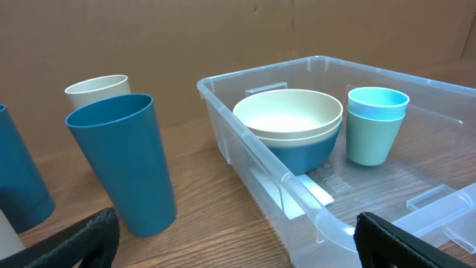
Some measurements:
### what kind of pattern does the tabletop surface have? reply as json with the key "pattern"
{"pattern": "wood grain"}

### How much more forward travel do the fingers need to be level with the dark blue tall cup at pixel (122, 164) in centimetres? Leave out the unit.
14.1

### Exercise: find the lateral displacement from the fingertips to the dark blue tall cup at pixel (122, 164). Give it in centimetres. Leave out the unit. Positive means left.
12.1

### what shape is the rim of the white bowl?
the white bowl's rim is round.

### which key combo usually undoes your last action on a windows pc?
ctrl + z

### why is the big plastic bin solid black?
it isn't black, the big plastic bin is clear and see-through.

